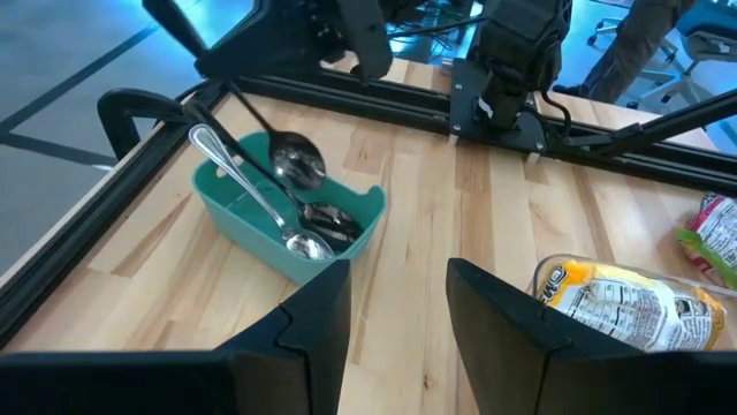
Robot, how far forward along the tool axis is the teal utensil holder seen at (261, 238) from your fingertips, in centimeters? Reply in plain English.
The axial distance from the jaws to the teal utensil holder seen at (261, 238) is 16.4 centimeters.
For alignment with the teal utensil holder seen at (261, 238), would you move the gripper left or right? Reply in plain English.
Relative to the gripper, the teal utensil holder seen at (261, 238) is on the left.
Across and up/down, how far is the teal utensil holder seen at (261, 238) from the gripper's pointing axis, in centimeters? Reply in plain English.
The alignment correction needed for the teal utensil holder seen at (261, 238) in the gripper's own frame is 9.4 centimeters left and 6.1 centimeters down.
